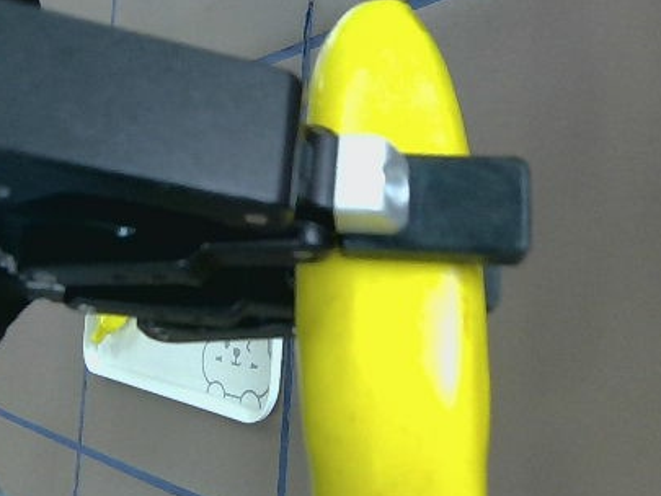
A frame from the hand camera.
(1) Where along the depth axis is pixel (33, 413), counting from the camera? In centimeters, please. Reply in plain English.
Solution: Relative to the camera, pixel (33, 413) sits at a depth of 102.0 centimeters.
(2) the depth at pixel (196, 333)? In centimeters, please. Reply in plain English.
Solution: Relative to the camera, pixel (196, 333) sits at a depth of 20.5 centimeters.
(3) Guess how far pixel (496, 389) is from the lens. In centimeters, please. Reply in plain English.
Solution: Measured from the camera, pixel (496, 389) is 44.8 centimeters away.
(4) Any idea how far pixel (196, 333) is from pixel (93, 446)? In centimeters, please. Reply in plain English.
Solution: Between pixel (196, 333) and pixel (93, 446), the distance is 72.9 centimeters.
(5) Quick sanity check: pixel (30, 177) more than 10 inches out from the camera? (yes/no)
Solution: no
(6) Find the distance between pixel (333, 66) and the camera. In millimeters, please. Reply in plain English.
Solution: The depth of pixel (333, 66) is 164 millimeters.
